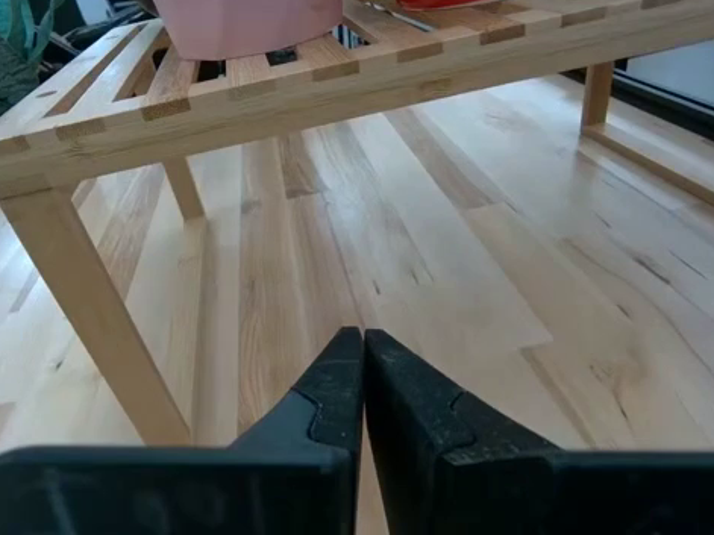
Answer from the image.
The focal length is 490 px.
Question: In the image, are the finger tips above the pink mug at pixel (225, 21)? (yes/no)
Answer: No

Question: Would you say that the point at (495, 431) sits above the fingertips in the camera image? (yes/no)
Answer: No

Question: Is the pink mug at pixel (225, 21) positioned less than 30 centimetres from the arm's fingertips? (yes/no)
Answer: Yes

